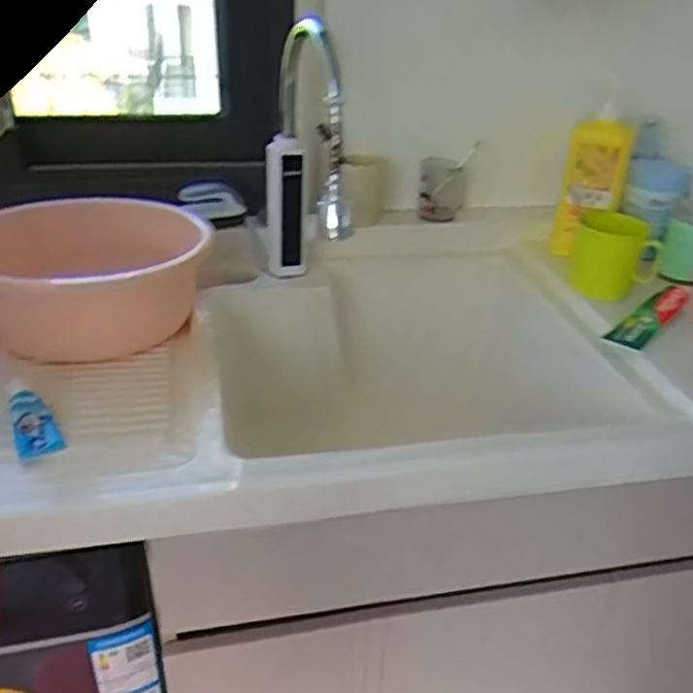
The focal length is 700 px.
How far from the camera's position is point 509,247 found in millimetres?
1167

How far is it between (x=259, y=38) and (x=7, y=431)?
2.428ft

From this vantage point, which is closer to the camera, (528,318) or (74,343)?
(74,343)

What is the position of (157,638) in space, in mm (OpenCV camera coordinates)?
(-212, 327, 782)

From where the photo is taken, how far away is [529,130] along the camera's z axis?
1115 millimetres

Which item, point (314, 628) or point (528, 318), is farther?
point (528, 318)

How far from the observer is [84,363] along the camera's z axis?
0.885m

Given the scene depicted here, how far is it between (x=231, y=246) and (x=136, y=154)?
0.918 ft

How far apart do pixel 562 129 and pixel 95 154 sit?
2.410ft

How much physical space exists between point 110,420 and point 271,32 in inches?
27.19

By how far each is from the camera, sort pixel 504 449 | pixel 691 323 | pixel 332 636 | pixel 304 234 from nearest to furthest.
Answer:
pixel 504 449
pixel 332 636
pixel 691 323
pixel 304 234

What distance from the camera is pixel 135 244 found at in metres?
0.971

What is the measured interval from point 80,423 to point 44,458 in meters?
0.058

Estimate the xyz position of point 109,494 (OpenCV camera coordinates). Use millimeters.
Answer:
(-237, 148, 697)

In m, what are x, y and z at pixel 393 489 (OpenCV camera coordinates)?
(0.048, 0.147, 0.714)

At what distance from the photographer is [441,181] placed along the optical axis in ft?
3.837

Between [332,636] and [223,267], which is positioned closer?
[332,636]

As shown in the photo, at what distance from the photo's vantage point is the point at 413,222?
1.208m

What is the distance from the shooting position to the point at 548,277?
1.094 m

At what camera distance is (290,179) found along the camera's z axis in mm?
1030

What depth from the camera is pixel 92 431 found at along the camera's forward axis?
76.2 cm

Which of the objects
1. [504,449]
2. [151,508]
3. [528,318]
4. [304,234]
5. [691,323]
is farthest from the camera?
[528,318]

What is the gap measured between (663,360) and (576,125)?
379 millimetres
